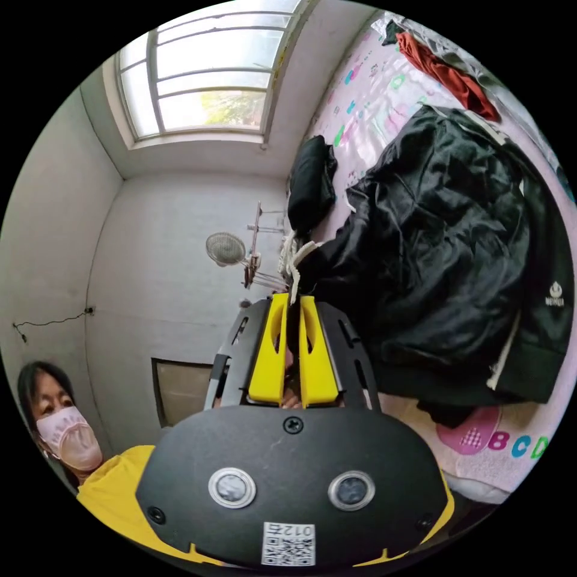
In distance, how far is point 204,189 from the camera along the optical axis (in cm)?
180.8

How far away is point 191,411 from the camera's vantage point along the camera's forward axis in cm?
150.6

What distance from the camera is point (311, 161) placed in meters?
0.753

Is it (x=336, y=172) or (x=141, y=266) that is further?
(x=141, y=266)

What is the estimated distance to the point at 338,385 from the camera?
6.1 centimetres

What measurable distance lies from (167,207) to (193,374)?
2076 mm

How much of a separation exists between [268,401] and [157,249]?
89.94 inches

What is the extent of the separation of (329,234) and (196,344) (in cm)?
169.7

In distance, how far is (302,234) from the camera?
106.8 cm

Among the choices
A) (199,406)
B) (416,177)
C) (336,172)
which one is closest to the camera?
(416,177)

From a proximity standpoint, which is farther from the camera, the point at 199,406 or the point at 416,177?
the point at 199,406

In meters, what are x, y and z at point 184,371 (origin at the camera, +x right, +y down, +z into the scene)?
(-1.169, 0.860, 1.546)

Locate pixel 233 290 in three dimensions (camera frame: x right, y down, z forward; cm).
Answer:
(-62.0, -3.6, 178.7)

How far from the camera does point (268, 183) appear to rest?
2.010 m

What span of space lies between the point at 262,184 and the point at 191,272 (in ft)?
4.786

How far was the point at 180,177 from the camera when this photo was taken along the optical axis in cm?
173.2

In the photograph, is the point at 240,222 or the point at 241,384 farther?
the point at 240,222

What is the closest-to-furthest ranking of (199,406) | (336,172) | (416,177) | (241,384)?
1. (241,384)
2. (416,177)
3. (336,172)
4. (199,406)

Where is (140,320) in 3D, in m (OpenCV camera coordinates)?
(-1.740, 0.318, 1.497)

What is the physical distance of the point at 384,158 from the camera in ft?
1.037

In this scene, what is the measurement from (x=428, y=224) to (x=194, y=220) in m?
2.206

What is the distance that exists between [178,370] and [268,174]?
268.4 cm

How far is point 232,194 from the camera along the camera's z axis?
1.893 meters
